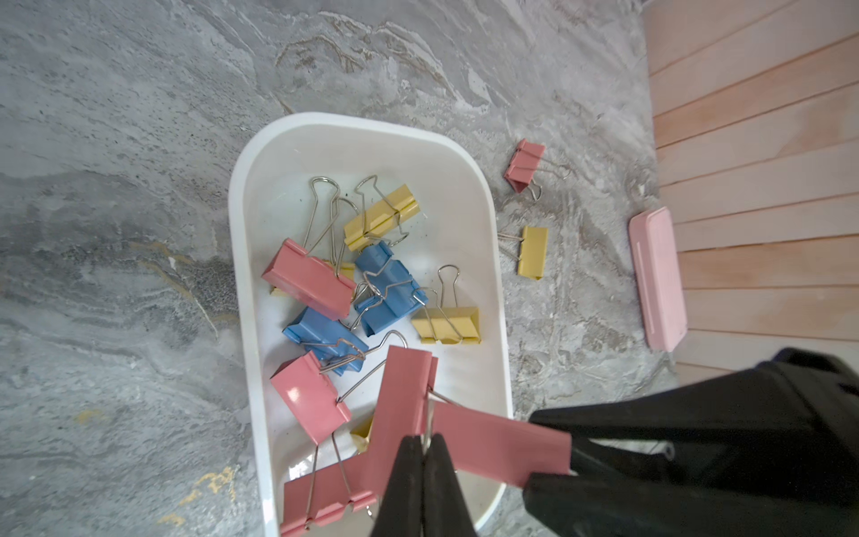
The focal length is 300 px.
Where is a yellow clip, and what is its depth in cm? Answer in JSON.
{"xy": [383, 219], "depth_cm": 19.4}
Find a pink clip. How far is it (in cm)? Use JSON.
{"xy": [296, 273], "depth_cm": 17.3}
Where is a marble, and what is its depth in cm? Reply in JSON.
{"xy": [141, 90], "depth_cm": 16.4}
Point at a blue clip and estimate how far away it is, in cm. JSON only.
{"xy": [311, 329], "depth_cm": 18.4}
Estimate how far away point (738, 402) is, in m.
0.091
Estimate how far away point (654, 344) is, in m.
0.462
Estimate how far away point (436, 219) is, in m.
0.247
